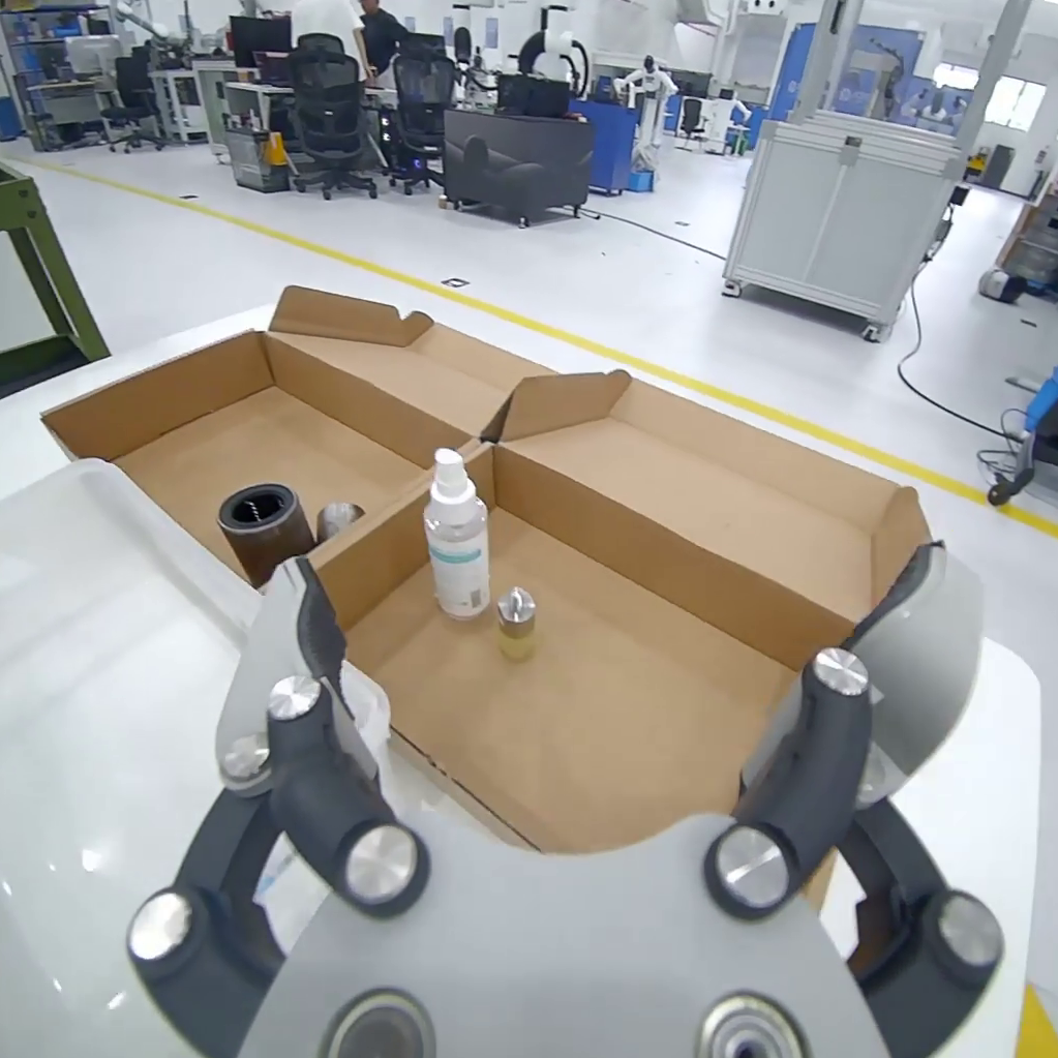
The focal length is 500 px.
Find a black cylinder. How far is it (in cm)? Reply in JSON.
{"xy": [255, 527], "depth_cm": 32.1}
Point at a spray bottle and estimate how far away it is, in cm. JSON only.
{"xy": [458, 547], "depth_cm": 31.1}
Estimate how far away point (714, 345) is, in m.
2.16
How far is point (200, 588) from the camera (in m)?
0.33
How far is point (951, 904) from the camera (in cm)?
6.4
